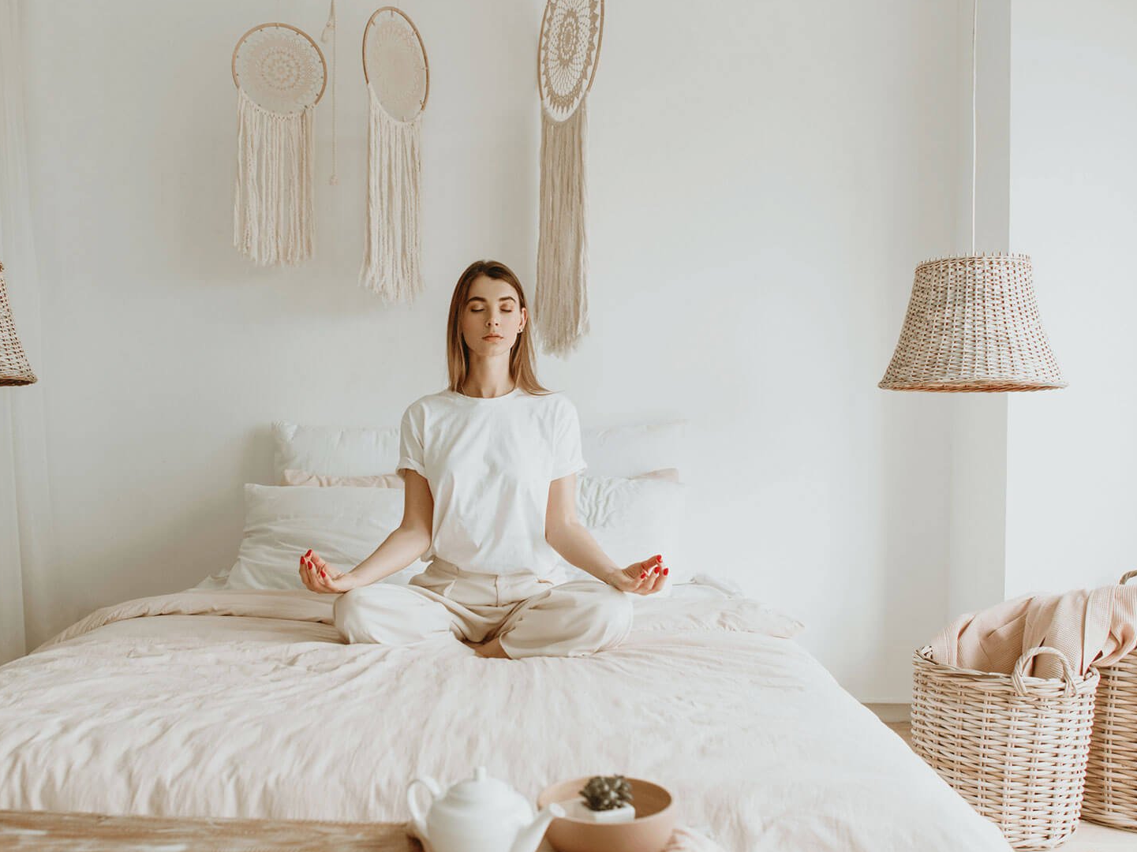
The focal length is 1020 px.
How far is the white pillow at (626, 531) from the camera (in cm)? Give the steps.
Endpoints: (577, 512), (684, 512)
Real size ~ 28.9 cm
Size in the image = 684 - 577 = 107 px
Depth = focal length * real size / size in the image = 1020 * 28.9 / 107 = 275.5 cm
